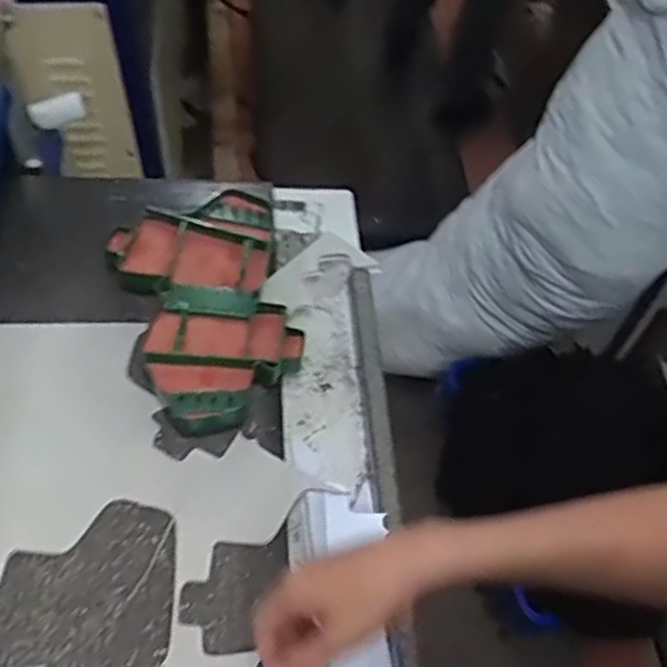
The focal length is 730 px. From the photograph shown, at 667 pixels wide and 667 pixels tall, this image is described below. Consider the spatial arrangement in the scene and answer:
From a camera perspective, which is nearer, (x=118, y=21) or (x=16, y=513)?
(x=16, y=513)

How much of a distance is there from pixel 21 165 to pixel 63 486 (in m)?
0.446

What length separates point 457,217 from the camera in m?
1.529

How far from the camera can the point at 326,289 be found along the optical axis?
0.917 meters

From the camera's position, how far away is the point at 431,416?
5.821 ft

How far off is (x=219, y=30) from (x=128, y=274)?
1970 mm

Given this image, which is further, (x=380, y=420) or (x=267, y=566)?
(x=380, y=420)

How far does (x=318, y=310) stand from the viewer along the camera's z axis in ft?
2.923

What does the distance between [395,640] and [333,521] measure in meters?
0.126

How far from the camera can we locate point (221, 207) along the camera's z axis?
2.958 feet

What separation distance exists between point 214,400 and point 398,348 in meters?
1.015

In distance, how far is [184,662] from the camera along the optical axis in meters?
0.614

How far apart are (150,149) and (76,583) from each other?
128.6 cm

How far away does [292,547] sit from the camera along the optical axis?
0.715 metres

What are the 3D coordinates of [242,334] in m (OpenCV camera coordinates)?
(-0.100, 0.004, 0.797)

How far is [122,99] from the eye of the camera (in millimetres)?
1597

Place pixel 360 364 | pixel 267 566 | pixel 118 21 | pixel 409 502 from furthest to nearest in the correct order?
pixel 409 502 → pixel 118 21 → pixel 360 364 → pixel 267 566

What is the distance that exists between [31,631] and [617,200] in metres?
1.088

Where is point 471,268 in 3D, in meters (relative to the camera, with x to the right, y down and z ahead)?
(0.283, -0.127, 1.535)

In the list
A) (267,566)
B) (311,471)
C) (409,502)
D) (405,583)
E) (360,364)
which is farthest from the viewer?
(409,502)

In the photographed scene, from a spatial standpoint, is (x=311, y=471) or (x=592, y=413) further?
(x=592, y=413)

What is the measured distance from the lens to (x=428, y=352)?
1674 millimetres

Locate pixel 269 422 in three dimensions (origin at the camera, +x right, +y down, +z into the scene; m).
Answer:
(-0.068, 0.097, 0.768)
